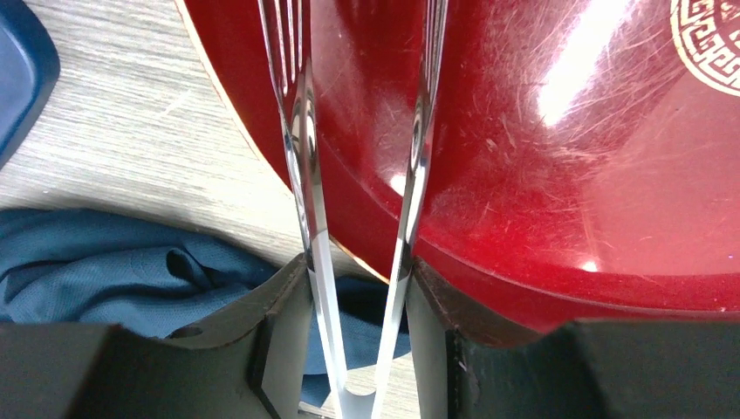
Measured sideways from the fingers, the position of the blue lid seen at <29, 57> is 5 inches to the left.
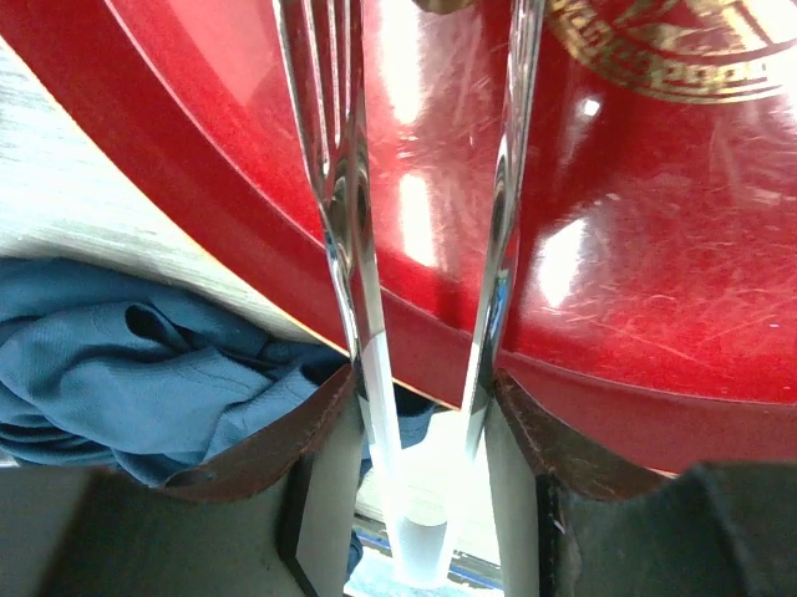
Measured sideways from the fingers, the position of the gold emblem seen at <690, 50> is 2 inches to the right.
